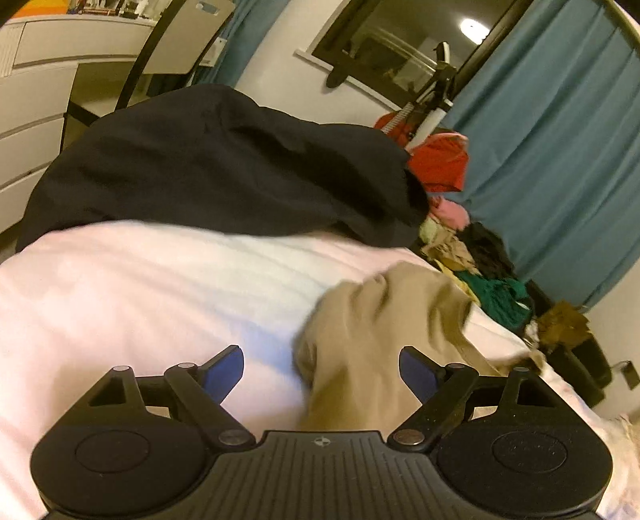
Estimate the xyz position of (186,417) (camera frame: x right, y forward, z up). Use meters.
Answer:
(-0.038, 0.068, -0.040)

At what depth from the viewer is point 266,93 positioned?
1.356m

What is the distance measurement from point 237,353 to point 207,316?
0.083m

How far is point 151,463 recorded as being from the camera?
43 mm

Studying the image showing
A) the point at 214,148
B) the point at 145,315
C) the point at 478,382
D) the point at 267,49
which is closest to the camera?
the point at 478,382

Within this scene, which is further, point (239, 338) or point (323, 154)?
point (323, 154)

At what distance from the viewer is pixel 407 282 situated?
0.319 m

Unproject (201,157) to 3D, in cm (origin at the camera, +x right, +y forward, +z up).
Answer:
(-10.9, 23.4, 10.2)

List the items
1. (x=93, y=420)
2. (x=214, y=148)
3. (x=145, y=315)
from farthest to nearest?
(x=214, y=148)
(x=145, y=315)
(x=93, y=420)

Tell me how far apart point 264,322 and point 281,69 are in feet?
5.085

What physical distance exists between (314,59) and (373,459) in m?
1.659

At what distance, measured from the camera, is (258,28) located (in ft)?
3.635

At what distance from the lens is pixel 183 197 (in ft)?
0.775

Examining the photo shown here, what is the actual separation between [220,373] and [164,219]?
0.589 feet

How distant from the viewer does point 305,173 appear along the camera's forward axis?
290mm

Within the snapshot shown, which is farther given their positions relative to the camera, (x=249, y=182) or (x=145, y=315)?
(x=249, y=182)

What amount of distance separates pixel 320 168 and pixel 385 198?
87mm

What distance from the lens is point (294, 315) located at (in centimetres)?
24.0

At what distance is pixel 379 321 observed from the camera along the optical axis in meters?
0.262

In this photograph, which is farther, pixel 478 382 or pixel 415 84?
pixel 415 84

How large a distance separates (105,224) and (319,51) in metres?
1.541

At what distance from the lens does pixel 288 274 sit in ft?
0.875

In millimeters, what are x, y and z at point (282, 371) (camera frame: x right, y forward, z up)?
(-29, 198, -70)
